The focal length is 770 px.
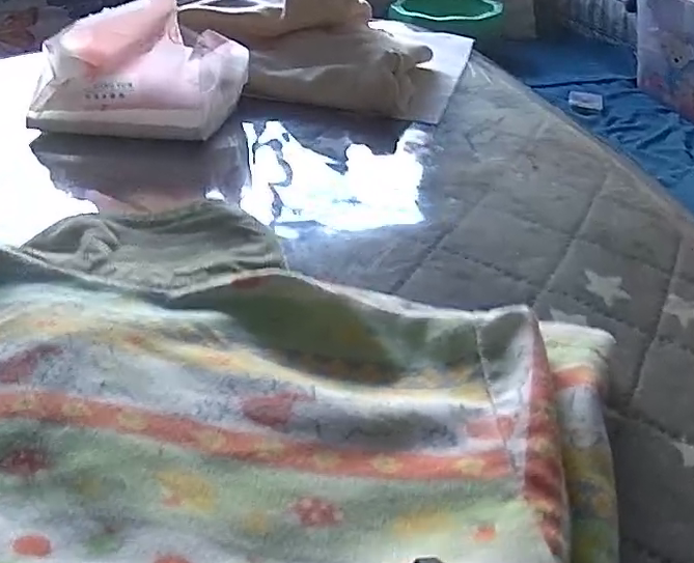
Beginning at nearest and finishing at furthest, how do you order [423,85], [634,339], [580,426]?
[580,426] < [634,339] < [423,85]

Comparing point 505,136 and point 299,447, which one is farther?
point 505,136

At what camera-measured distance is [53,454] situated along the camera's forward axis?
0.616 ft

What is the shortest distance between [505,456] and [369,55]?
0.353m

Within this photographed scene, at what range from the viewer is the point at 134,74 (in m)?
0.414

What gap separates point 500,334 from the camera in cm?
24.8

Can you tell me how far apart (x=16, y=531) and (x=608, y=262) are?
0.276 meters

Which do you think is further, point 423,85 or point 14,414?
point 423,85

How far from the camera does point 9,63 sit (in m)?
0.591

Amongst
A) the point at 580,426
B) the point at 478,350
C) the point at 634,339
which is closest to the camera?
the point at 580,426

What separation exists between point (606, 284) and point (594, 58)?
1.563 metres

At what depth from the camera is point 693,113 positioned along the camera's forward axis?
1.413m

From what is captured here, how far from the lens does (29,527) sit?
16.9cm

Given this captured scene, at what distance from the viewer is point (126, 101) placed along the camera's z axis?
419 mm

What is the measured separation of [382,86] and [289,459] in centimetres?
32.4

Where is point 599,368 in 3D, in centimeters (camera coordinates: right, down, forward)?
(8.6, 2.7, 24.9)

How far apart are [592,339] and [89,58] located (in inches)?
12.67

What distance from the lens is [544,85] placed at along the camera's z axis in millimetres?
1503

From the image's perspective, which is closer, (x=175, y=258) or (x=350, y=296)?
(x=350, y=296)

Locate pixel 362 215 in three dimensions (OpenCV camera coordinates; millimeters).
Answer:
(8, -31, 366)

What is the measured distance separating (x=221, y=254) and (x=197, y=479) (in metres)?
0.121

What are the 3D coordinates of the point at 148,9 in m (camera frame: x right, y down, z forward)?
(-0.104, -0.155, 0.405)

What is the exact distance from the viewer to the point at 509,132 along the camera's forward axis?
1.543 feet
